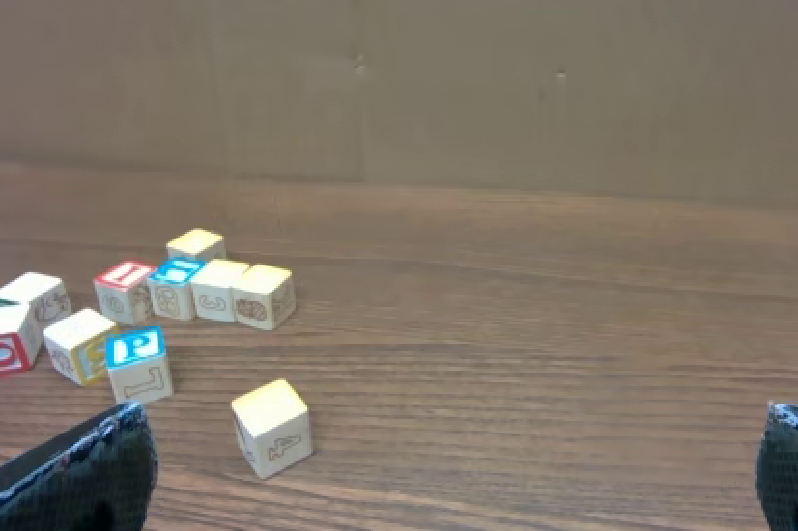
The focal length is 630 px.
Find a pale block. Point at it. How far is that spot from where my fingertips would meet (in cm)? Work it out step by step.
Where the fingertips would meet: at (451, 437), depth ≈ 9.5 cm
Pale block: at (78, 336), depth ≈ 36.3 cm
Ahead = object depth - fingertip depth = 36.3 - 9.5 = 26.8 cm
Right of the fingertips ≈ -21.8 cm
Down from the fingertips ≈ 4.0 cm
Straight-line distance = sqrt(ahead^2 + right^2 + down^2) = sqrt(26.8^2 + (-21.8)^2 + 4.0^2) = 34.8 cm
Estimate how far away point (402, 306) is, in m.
0.450
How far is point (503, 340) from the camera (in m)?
0.415
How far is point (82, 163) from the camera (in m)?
0.691
